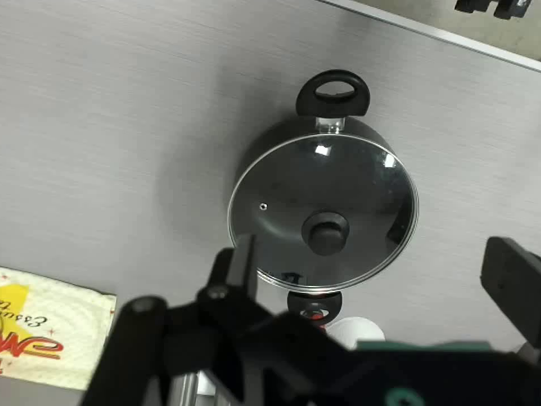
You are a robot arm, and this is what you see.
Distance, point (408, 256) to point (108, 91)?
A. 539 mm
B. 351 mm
A.
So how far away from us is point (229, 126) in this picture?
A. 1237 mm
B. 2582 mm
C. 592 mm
C.
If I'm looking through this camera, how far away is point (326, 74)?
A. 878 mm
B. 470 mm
B.
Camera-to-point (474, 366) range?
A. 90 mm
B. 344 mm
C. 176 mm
A.
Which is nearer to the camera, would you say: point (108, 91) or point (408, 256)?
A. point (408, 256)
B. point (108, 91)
B.
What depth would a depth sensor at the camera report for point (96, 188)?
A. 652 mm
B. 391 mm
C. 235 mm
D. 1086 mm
A.
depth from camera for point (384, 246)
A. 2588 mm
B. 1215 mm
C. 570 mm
C.
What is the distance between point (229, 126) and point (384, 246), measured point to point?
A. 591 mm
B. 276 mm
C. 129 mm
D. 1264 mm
B.
